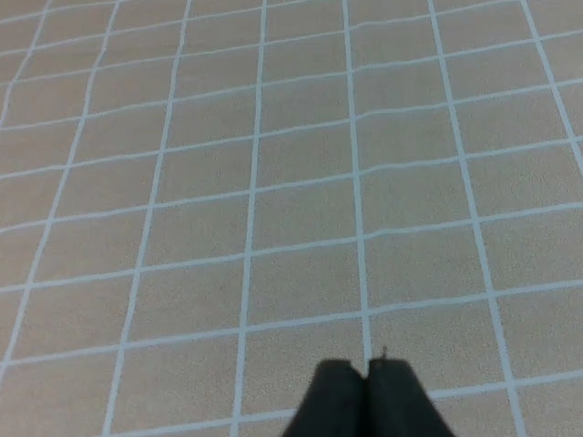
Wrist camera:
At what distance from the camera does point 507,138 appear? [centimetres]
Roughly 34.4 cm.

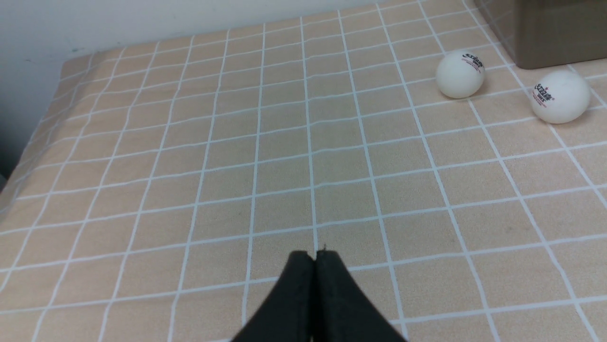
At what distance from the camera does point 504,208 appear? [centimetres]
Roughly 28.5 cm.

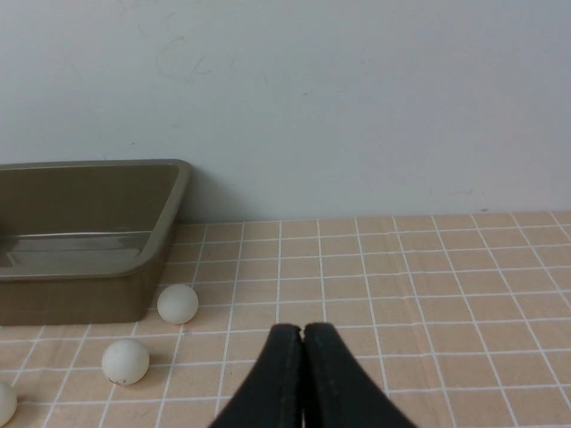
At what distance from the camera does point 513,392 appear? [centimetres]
Roughly 44.1 cm.

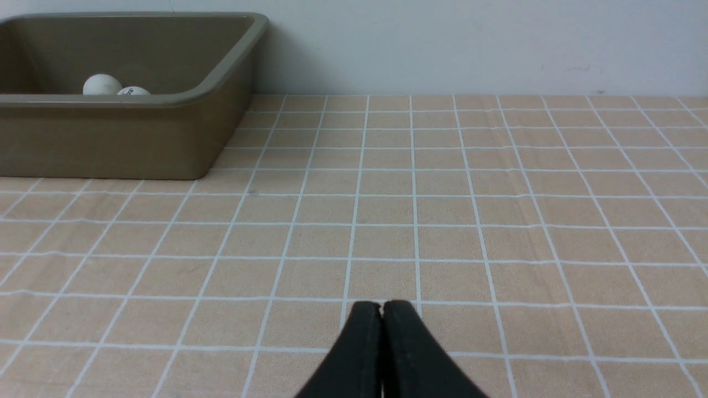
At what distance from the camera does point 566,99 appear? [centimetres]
Roughly 54.9 cm.

